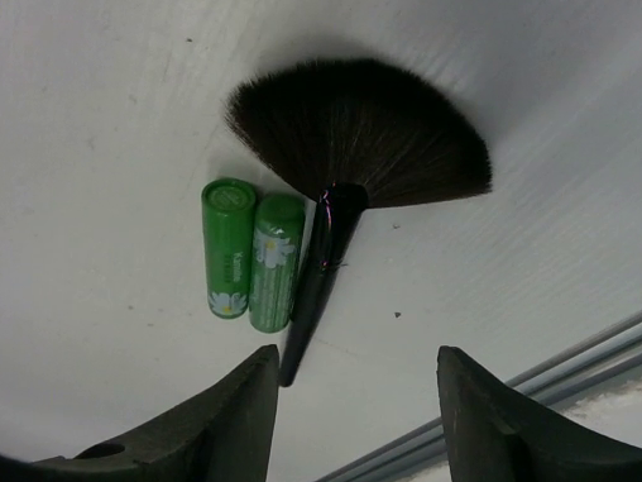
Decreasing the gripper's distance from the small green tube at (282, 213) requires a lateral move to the left.
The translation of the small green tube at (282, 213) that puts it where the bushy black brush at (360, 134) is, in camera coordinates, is 2.8cm to the right, 1.9cm up and 2.9cm back.
